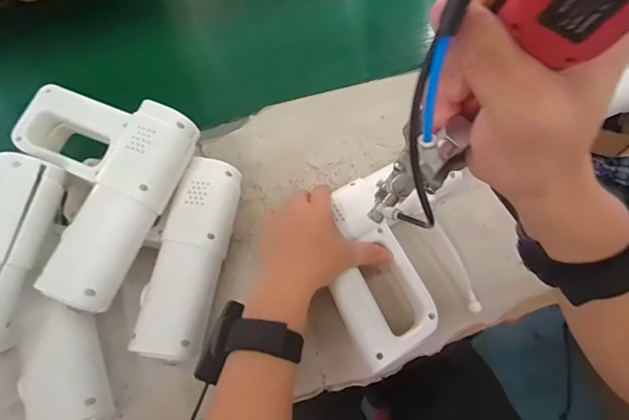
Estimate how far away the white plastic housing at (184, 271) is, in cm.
44.1
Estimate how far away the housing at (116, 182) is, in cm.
42.9
